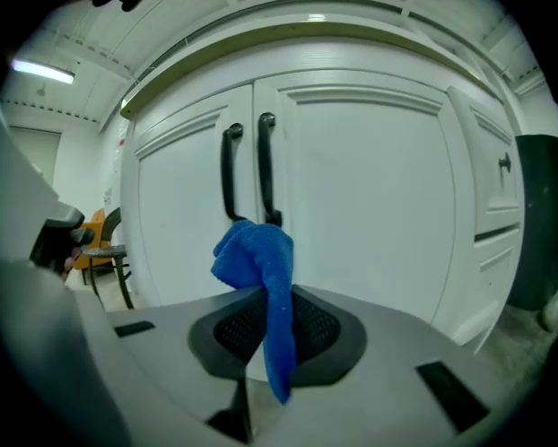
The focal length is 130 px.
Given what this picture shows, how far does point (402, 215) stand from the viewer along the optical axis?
0.365ft

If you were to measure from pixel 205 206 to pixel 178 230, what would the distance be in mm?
66

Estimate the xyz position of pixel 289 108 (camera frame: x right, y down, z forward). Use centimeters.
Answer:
(1.1, -12.4, 11.8)

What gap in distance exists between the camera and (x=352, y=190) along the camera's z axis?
0.120 meters

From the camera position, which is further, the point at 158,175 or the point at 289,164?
the point at 158,175

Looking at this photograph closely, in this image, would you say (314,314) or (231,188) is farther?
(231,188)

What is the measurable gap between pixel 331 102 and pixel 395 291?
228mm

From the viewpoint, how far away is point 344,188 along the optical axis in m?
0.121

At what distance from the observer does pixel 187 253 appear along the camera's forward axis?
0.172 metres

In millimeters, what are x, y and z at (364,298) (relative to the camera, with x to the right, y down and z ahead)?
(98, 87, 129)

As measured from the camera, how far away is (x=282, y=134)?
12.3 cm

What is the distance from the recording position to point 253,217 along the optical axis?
0.138 meters

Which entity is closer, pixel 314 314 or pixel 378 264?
pixel 314 314

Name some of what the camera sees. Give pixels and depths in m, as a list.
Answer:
- blue cloth (257, 254): 0.100 m

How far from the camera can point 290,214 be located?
0.131 m

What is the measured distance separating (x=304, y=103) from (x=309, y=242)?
0.152 metres

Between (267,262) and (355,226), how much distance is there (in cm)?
9.2

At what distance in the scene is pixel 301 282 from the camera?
0.141 m
